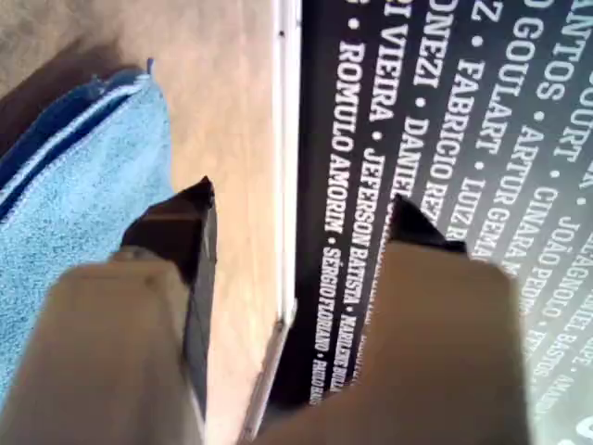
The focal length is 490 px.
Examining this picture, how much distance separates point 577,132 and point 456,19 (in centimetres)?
19.8

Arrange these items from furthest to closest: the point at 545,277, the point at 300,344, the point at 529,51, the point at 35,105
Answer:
the point at 300,344
the point at 545,277
the point at 529,51
the point at 35,105

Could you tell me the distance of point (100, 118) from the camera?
19.7cm

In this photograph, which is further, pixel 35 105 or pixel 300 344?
pixel 300 344

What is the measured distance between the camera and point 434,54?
20.83 inches

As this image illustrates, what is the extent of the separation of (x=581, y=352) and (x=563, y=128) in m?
0.461

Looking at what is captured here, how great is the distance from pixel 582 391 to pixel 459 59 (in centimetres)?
71.5

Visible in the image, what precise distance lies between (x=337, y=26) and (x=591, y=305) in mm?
571

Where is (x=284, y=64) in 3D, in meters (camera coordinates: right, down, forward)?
(0.008, -0.172, 0.506)

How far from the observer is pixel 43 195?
180mm

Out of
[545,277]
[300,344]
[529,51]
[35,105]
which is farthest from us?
[300,344]

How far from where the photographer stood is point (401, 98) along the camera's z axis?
575 millimetres

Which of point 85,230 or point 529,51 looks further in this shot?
point 529,51

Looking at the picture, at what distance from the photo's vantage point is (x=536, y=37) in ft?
1.619

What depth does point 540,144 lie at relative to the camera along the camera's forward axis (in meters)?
0.572

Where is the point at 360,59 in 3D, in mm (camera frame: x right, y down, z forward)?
(95, -193, 553)

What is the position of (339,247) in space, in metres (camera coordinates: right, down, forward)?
(0.100, 0.027, 0.781)

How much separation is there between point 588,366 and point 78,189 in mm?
934

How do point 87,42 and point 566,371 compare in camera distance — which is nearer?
point 87,42

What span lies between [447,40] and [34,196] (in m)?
0.473

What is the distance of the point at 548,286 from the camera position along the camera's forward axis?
0.730 metres

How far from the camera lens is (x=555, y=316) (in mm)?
773

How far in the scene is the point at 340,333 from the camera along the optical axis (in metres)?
0.959
